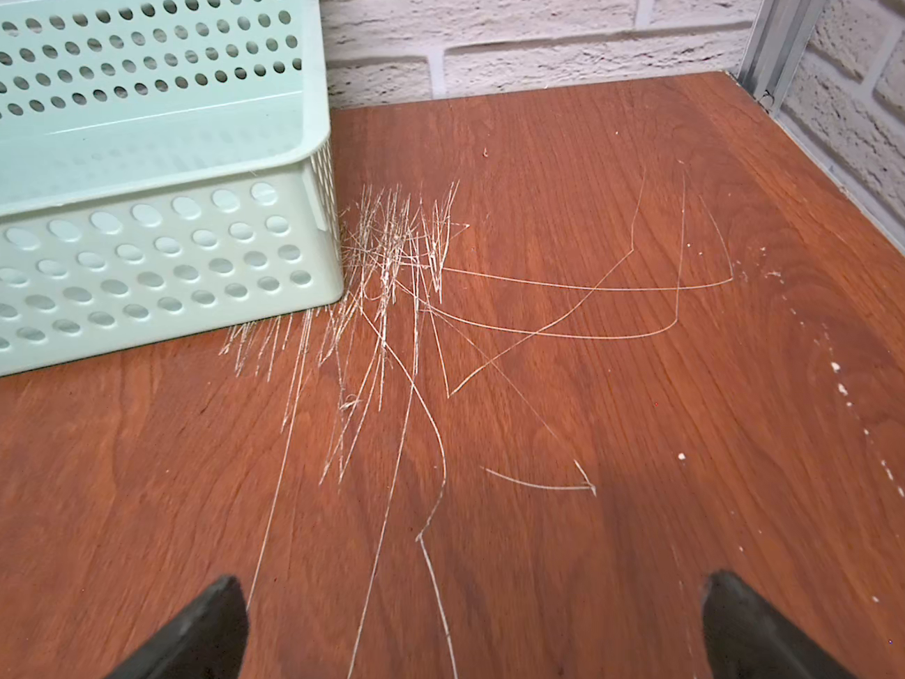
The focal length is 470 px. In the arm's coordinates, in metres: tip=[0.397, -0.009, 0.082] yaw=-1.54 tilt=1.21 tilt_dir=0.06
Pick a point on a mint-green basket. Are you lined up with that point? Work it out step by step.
Mint-green basket: at (160, 201)
Spot straight below the gripper: (499, 673)
Gap right in the picture ≈ -0.128 m
Gap up in the picture ≈ 0.131 m
Picture right, in the arm's axes = (cos(yaw), sin(yaw)) = (cos(-1.54), sin(-1.54)) = (0.031, -1.000)
Picture up, in the arm's axes = (-sin(yaw), cos(yaw)) = (1.000, 0.031)
Move = gap right × picture right + gap up × picture up = -0.128 × (0.031, -1.000) + 0.131 × (1.000, 0.031) = (0.127, 0.132) m
Target = tip + move = (0.397, -0.009) + (0.127, 0.132) = (0.524, 0.123) m
Distance to move = √(0.127² + 0.132²) = 0.183 m
Lined up (within 0.02 m)? 0.183 ≥ 0.02, so no
